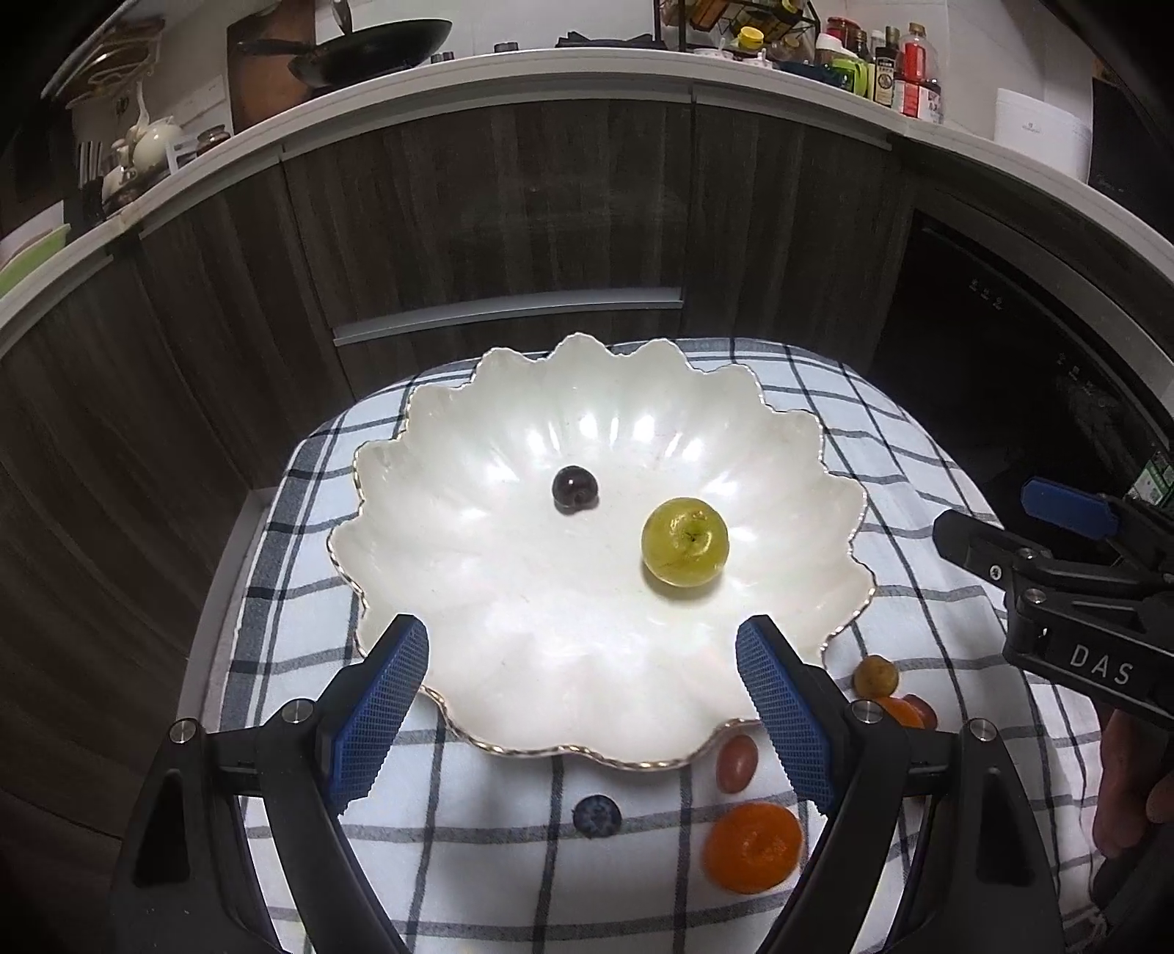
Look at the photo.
A rangefinder aimed at the blueberry accidentally measured the small dark fruit at (575, 486) instead. Is the resulting reading for the blueberry too low or too high?
(1) too high (2) too low
1
If the image is covered over from the top downward, is the blueberry hidden before the yellow-green round fruit at (685, 541)?
(1) yes (2) no
2
